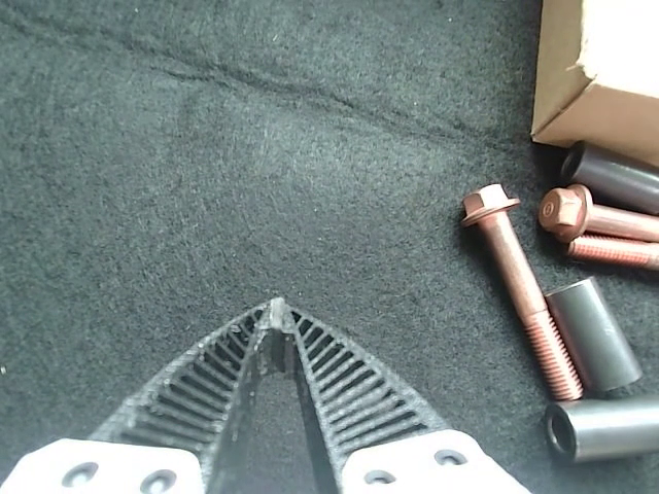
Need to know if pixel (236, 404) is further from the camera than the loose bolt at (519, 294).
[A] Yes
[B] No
[B]

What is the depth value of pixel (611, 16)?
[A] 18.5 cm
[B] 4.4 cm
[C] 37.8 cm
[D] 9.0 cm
[A]

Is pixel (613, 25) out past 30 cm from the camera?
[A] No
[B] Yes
[A]

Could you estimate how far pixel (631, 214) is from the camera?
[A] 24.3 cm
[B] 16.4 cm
[B]

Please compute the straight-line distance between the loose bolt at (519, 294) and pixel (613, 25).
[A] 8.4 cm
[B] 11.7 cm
[B]

